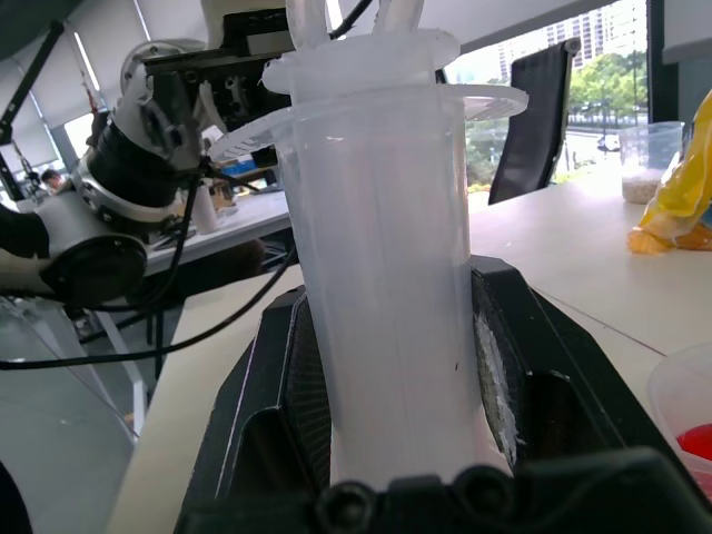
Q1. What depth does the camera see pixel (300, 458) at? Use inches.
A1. About 2.5 in.

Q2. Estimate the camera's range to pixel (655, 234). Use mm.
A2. About 458 mm.

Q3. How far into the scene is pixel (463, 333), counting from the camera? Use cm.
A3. About 8.3 cm.

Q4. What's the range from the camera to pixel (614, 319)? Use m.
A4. About 0.370 m.

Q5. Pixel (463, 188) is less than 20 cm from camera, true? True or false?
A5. True.

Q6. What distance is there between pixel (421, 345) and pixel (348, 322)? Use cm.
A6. About 1.4 cm.

